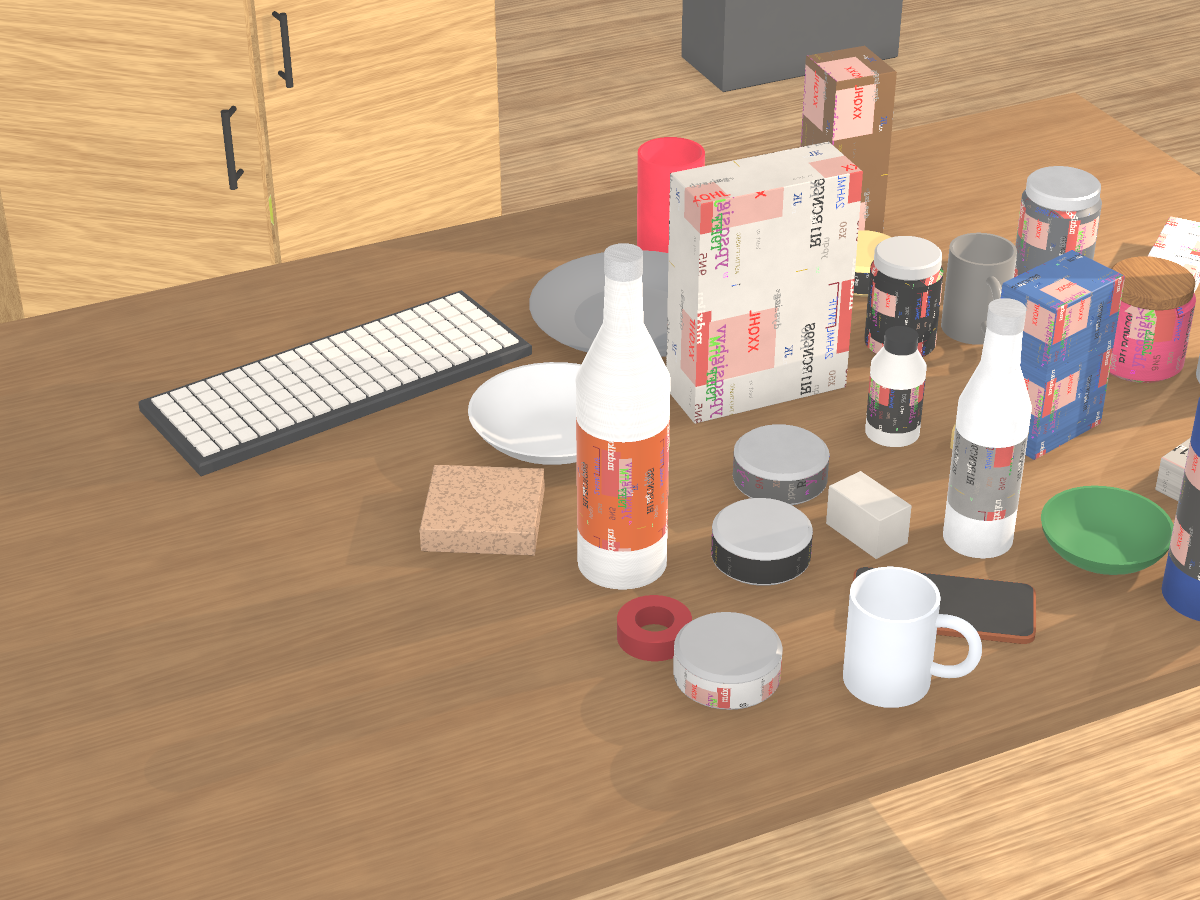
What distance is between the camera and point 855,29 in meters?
4.367

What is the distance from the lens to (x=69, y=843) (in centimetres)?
148.8

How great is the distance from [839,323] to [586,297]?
0.300 metres

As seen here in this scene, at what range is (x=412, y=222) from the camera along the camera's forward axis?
3285 millimetres

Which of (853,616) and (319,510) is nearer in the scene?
(853,616)

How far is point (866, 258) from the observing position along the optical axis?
6.932 feet

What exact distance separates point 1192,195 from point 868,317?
0.514m

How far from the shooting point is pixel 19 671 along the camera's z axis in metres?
1.643

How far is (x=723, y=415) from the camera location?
193.6 centimetres

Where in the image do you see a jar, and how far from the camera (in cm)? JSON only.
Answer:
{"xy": [904, 291], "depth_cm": 196.4}

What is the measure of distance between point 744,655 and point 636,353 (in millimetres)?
250

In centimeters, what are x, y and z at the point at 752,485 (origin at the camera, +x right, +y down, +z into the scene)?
(13.4, 3.1, 181.7)

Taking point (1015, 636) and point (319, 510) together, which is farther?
point (319, 510)

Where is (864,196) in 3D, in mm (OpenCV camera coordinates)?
(281, -270, 2191)

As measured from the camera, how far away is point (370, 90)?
3120 millimetres

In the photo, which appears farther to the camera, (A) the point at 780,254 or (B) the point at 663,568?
(A) the point at 780,254

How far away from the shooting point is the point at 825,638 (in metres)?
1.674

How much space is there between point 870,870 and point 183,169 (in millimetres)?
1290
